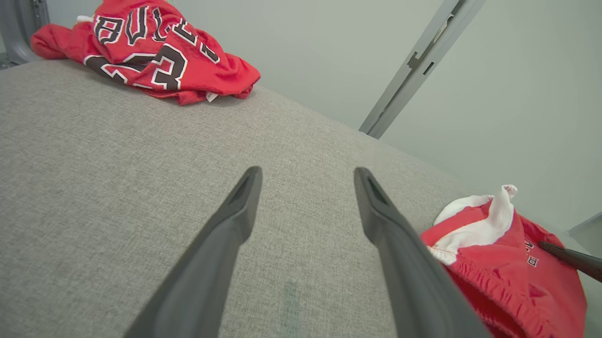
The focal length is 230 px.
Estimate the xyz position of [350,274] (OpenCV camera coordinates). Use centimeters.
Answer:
(3.9, 9.0, 18.0)

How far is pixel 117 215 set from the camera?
0.479 ft

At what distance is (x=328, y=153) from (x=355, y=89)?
0.416m

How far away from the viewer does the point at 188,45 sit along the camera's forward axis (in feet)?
0.850

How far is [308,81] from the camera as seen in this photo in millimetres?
642

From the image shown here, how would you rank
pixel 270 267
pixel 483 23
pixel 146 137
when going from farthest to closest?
pixel 483 23 > pixel 146 137 > pixel 270 267

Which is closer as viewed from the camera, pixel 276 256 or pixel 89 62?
pixel 276 256

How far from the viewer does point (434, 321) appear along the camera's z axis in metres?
0.052

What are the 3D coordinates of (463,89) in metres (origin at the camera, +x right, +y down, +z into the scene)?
(0.443, -0.195, 0.614)

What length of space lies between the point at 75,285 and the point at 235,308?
8.6cm

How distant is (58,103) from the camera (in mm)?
192

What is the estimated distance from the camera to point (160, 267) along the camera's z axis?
0.135 meters

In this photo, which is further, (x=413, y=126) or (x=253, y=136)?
(x=413, y=126)

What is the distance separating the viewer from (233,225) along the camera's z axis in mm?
75

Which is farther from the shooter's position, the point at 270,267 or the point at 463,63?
the point at 463,63

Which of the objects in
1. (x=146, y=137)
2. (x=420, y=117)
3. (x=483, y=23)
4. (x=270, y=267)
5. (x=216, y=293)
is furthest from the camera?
(x=420, y=117)

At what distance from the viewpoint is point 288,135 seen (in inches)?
11.30

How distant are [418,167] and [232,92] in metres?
0.315

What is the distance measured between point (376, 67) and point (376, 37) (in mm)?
72

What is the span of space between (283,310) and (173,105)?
0.740 ft

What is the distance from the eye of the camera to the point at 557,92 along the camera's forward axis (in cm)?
59.3

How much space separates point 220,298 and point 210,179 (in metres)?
0.142

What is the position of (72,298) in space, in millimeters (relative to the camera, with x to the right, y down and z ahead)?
(-119, 72, 110)
